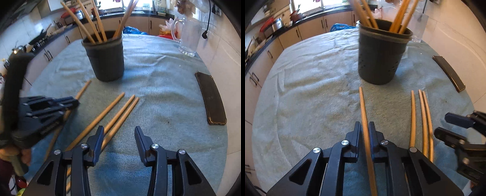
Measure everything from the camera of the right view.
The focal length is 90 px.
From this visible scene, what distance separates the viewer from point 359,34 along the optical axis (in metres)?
0.102

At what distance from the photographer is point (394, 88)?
166 millimetres

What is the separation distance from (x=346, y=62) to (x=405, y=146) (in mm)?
204

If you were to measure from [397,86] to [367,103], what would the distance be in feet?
0.234

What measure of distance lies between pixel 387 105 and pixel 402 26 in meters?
0.135

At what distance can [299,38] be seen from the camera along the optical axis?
0.831 meters

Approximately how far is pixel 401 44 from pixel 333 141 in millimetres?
158

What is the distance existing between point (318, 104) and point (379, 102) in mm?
102

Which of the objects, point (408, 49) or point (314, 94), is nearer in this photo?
point (314, 94)

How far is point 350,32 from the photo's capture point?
304mm

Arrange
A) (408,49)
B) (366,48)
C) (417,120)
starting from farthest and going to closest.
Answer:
(408,49) → (417,120) → (366,48)

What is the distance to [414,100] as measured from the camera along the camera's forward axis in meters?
0.150

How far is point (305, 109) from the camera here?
0.448 ft

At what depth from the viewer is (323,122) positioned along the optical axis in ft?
0.422

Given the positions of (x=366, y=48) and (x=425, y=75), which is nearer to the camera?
(x=366, y=48)

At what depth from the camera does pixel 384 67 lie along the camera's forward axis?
131 millimetres

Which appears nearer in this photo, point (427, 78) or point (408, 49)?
point (427, 78)

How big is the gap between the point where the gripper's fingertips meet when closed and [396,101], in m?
0.066

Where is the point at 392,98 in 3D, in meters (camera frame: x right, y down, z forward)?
(0.047, -0.003, 0.154)

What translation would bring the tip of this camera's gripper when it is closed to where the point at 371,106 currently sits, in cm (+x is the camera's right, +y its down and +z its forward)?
(1.0, -2.5, 1.5)

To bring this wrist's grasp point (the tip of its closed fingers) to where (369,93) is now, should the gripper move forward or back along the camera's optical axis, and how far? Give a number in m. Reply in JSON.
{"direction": "forward", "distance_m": 0.027}

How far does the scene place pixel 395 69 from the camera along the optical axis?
0.145 m

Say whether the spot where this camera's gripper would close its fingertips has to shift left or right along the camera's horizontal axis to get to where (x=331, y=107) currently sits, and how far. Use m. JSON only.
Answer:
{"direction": "left", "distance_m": 0.054}

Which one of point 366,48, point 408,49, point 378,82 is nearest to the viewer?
point 366,48

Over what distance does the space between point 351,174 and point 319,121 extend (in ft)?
0.304

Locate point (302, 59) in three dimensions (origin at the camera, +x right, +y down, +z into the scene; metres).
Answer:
(-0.186, -0.121, 0.211)

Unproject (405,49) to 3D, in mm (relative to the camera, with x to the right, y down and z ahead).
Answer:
(59, -76, 112)
